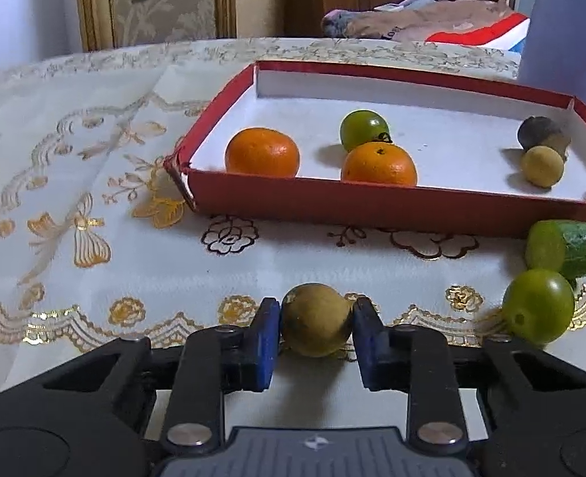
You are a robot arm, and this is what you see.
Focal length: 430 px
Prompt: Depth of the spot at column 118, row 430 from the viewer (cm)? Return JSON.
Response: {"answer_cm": 6.1}

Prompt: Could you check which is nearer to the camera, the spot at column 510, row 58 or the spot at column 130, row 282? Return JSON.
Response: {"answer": "spot at column 130, row 282"}

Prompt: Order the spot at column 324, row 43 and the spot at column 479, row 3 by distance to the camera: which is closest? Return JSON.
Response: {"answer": "spot at column 324, row 43"}

